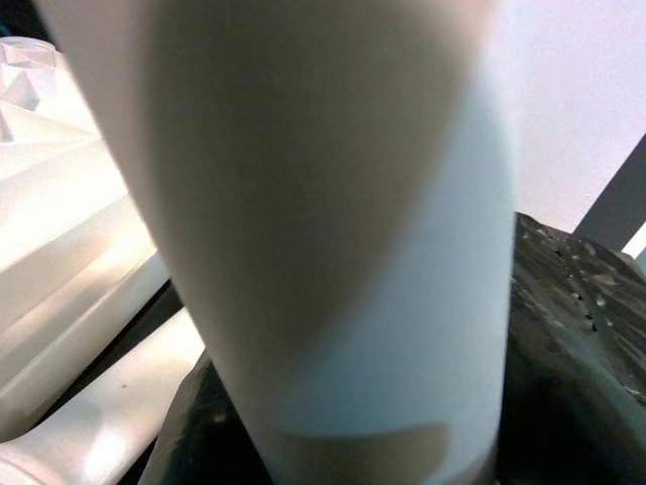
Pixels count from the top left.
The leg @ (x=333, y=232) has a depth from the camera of two inches.
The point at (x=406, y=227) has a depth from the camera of two inches.
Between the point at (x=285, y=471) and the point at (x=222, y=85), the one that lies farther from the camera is the point at (x=285, y=471).
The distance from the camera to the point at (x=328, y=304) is two inches.
